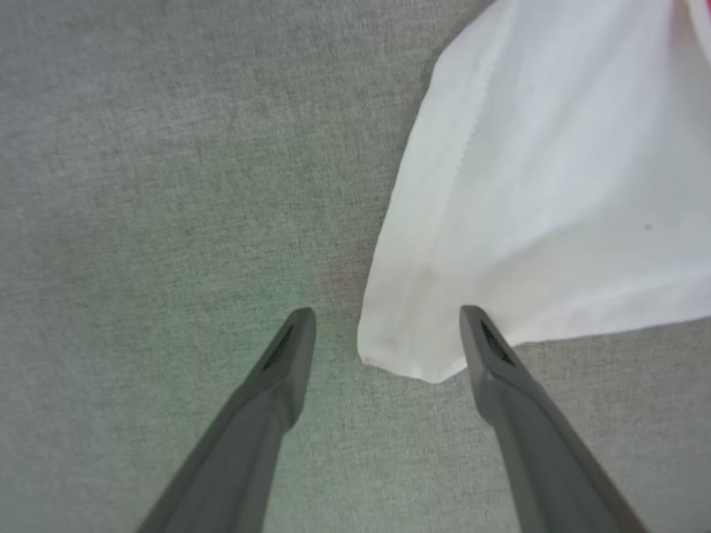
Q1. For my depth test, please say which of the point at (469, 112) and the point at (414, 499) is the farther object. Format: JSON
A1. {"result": "point at (414, 499)"}

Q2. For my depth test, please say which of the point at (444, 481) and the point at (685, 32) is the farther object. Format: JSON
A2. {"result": "point at (444, 481)"}

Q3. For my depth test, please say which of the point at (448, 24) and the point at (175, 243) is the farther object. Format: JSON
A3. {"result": "point at (175, 243)"}

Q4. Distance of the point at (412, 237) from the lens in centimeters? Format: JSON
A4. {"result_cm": 12.3}

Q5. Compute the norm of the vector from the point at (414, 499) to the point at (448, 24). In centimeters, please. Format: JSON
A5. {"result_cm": 18.4}

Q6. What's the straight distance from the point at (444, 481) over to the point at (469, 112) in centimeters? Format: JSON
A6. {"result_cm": 14.5}

